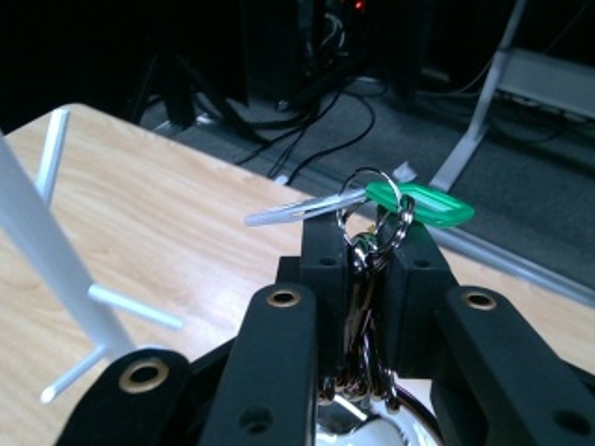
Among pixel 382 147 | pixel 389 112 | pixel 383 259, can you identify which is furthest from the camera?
pixel 389 112

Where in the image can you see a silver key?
(304, 207)

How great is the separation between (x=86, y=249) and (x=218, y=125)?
1.317m

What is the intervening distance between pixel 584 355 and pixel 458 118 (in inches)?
59.39

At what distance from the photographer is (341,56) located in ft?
5.825

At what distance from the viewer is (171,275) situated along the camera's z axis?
1.315 feet

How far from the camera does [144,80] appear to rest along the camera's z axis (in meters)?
1.530

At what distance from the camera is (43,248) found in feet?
0.634

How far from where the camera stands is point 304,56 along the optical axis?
5.236 ft

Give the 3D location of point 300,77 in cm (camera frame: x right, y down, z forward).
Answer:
(1.3, -57.2, 158.3)

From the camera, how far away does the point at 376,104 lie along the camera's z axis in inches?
68.55

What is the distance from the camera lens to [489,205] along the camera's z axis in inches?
51.97

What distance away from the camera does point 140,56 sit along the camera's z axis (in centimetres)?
149.8

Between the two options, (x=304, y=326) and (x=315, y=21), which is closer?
(x=304, y=326)

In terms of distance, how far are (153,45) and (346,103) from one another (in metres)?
0.789

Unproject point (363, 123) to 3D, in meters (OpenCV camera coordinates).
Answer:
(0.274, -0.411, 1.654)

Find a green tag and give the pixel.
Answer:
(424, 203)

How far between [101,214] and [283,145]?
1.163m
